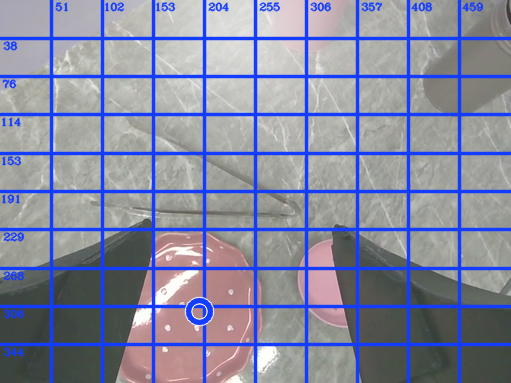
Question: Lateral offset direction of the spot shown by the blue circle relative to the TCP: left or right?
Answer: Easy: left.

